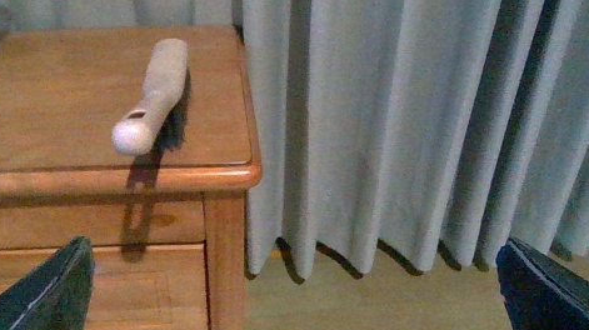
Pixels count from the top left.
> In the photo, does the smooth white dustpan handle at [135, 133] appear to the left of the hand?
Yes
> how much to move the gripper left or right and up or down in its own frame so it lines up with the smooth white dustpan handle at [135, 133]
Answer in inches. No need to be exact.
Shift 3 in left and 4 in down.
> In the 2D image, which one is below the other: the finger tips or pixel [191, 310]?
Pixel [191, 310] appears below the finger tips in the 2D image.
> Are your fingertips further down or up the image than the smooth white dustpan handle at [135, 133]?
The fingertips are further down in the image.
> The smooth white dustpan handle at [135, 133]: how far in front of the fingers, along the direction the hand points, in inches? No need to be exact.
9 in along the approach axis.
